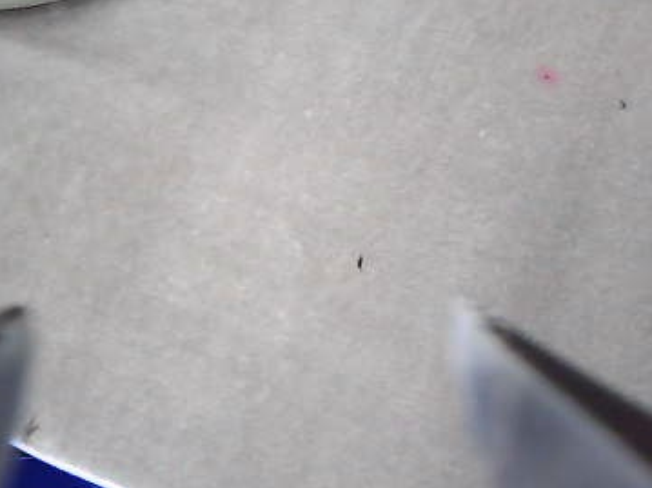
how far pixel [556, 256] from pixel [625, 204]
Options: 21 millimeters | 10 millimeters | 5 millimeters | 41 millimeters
41 millimeters
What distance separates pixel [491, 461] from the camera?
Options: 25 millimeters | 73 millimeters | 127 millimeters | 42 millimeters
127 millimeters
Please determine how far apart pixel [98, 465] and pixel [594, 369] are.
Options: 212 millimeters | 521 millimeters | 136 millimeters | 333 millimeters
212 millimeters
